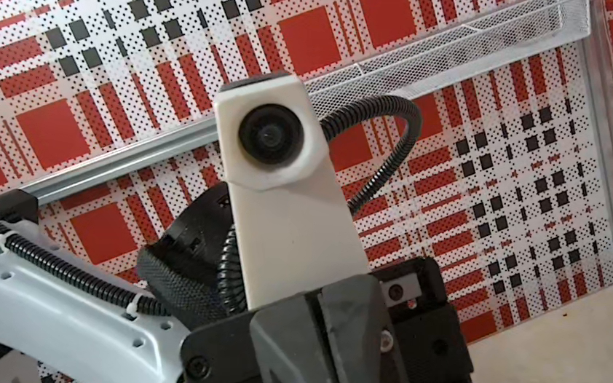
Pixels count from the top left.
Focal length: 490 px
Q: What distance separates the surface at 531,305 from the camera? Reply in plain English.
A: About 31.1 inches.
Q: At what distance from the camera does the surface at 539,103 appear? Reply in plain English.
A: The depth is 28.1 inches.
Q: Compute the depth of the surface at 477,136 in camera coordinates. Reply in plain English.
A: Depth: 28.6 inches.
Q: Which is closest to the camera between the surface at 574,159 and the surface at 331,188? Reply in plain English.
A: It's the surface at 331,188.
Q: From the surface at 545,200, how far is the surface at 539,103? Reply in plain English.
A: Somewhere around 5.9 inches.
